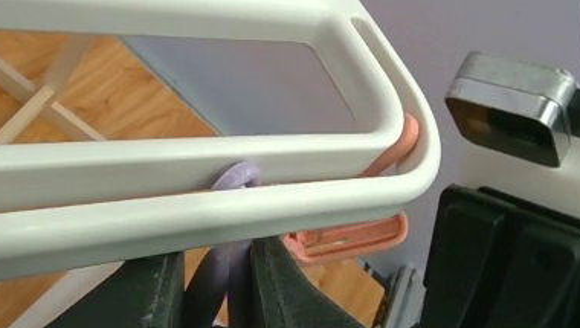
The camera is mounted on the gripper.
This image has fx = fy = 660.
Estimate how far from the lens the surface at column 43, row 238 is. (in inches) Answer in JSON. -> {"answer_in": 3.5}
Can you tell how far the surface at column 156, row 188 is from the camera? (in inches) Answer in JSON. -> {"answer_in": 4.5}
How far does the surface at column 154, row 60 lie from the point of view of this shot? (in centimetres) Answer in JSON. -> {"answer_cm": 88.5}
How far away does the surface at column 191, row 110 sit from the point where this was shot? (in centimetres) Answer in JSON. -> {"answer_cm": 87.0}
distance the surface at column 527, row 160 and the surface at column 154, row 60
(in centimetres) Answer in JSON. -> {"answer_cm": 69.3}
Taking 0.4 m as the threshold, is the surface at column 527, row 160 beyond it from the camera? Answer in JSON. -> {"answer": false}
